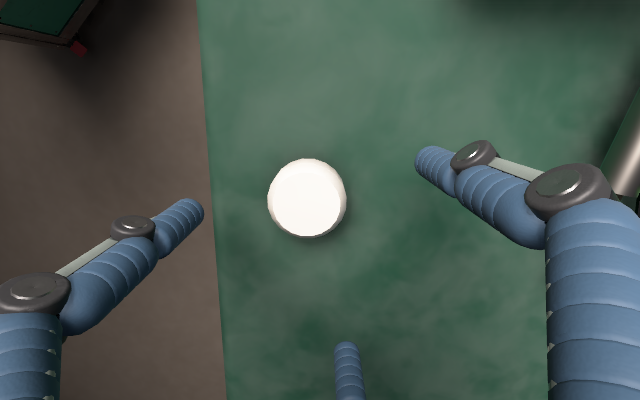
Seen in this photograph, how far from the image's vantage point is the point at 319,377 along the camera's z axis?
0.247 meters

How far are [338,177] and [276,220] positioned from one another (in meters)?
0.045

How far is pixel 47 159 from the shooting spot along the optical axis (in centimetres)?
98.9

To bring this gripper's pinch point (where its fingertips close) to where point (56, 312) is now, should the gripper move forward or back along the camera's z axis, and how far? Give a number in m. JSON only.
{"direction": "back", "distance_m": 0.088}

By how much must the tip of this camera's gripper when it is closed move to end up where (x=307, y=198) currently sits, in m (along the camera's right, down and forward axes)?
(-0.008, -0.027, 0.010)

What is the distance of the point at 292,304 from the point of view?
224 mm

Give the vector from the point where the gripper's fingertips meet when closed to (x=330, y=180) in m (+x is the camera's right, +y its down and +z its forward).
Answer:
(0.005, -0.038, 0.007)

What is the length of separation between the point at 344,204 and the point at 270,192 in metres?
0.044

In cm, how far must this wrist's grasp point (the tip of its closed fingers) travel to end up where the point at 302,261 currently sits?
5.1

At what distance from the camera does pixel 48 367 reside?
0.065 meters

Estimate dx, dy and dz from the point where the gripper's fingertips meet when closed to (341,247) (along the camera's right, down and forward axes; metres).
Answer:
(0.014, 0.006, 0.043)

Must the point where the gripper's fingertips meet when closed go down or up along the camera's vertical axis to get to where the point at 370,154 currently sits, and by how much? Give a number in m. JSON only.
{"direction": "up", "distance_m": 0.055}

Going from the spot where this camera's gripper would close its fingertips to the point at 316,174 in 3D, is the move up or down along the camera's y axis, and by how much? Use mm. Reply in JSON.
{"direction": "up", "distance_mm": 41}

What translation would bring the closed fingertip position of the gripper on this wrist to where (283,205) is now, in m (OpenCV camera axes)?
(-0.022, -0.023, 0.012)

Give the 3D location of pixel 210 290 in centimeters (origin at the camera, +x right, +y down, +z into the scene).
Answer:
(-41.7, 34.5, 114.7)

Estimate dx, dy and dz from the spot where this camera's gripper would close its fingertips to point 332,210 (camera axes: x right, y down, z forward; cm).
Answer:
(0.7, -2.0, 1.2)

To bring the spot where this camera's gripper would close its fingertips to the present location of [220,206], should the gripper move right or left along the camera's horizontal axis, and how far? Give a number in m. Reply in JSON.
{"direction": "left", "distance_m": 0.067}

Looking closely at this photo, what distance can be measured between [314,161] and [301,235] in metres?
0.045

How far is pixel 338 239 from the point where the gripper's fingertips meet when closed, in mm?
42

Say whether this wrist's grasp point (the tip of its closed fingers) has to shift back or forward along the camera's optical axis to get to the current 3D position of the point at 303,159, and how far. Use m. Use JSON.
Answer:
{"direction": "forward", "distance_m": 0.020}
